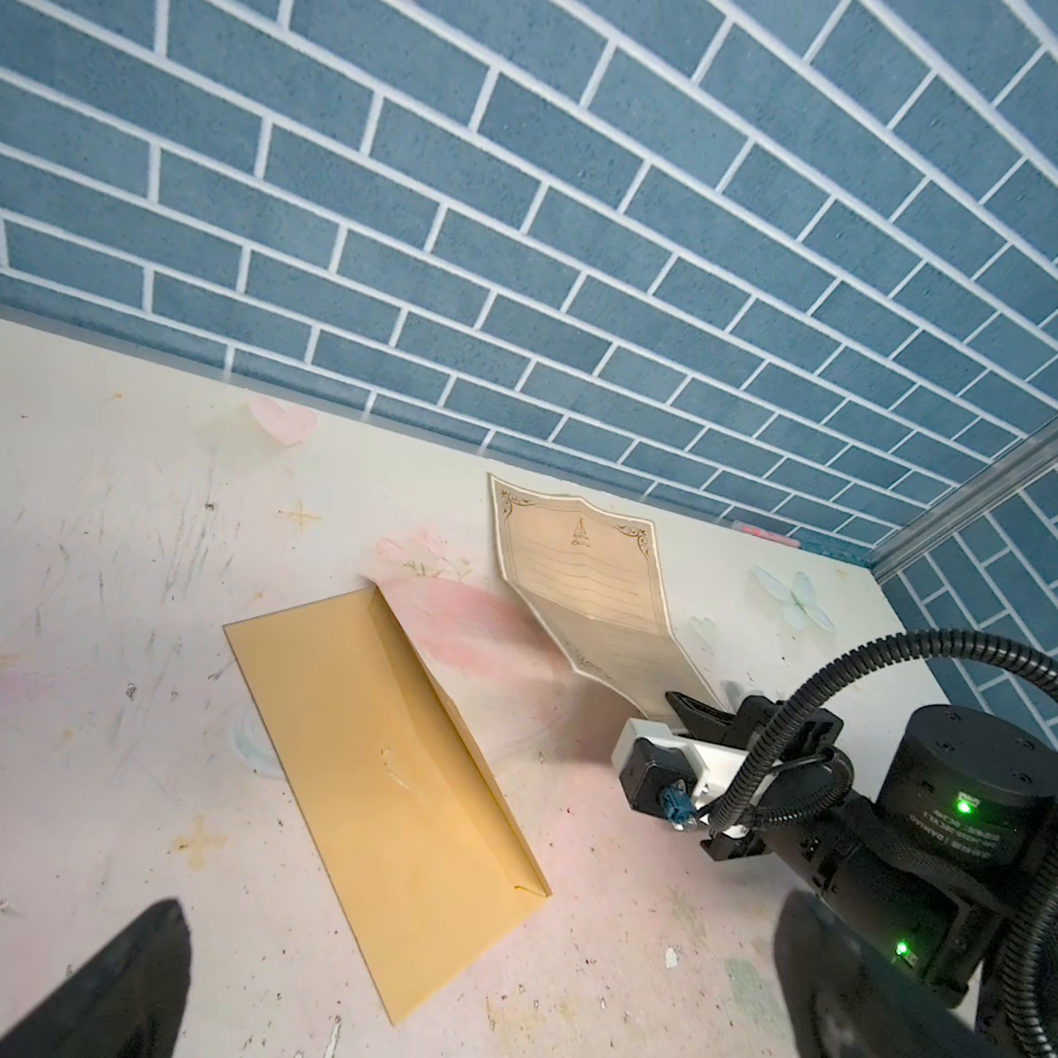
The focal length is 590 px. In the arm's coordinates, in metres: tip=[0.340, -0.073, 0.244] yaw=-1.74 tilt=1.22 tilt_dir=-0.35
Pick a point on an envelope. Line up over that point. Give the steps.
Envelope: pixel (433, 872)
Spot straight below the gripper: (223, 1056)
Gap right in the picture: about 0.093 m
Gap up in the picture: about 0.080 m
Picture right, in the arm's axes = (cos(yaw), sin(yaw)) = (cos(-1.74), sin(-1.74)) = (-0.168, -0.986)
Picture up, in the arm's axes = (-sin(yaw), cos(yaw)) = (0.986, -0.168)
Move = gap right * picture right + gap up * picture up = 0.093 * (-0.168, -0.986) + 0.080 * (0.986, -0.168) = (0.063, -0.105) m
New position = tip + move = (0.340, -0.073) + (0.063, -0.105) = (0.403, -0.178) m
Distance to move = sqrt(0.063^2 + (-0.105)^2) = 0.122 m
Lined up before moving (within 0.02 m)? 0.122 >= 0.02, so no
